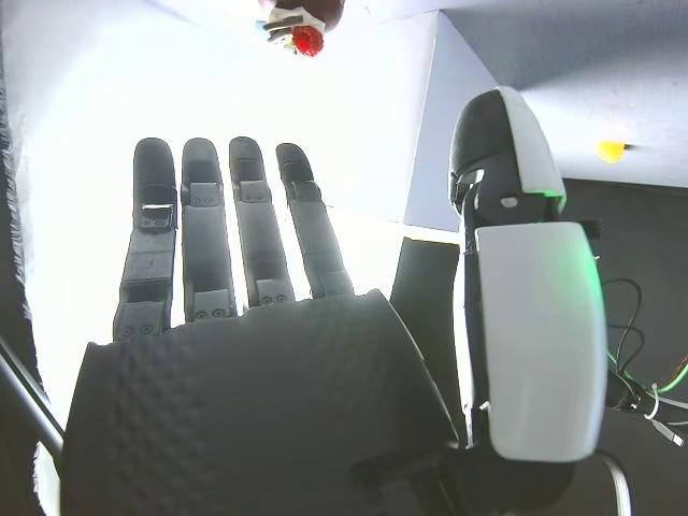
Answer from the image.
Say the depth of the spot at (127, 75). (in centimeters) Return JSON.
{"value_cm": 32.6}
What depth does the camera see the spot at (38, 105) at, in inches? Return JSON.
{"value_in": 11.5}
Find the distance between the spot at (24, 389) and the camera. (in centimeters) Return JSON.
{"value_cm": 33.9}
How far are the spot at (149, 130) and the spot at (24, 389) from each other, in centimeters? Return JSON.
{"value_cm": 30.3}
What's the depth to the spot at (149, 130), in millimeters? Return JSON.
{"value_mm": 351}
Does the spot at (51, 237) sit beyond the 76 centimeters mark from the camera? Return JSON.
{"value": false}
